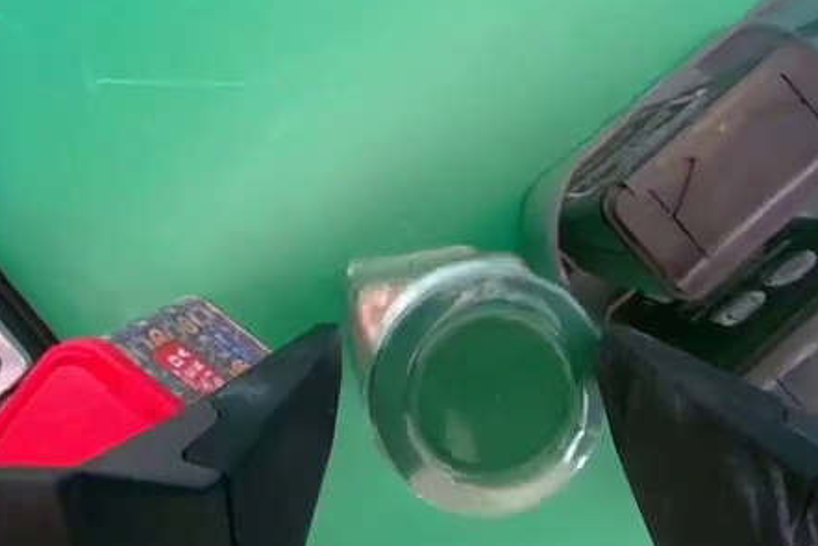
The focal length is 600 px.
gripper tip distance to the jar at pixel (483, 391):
0.010 m
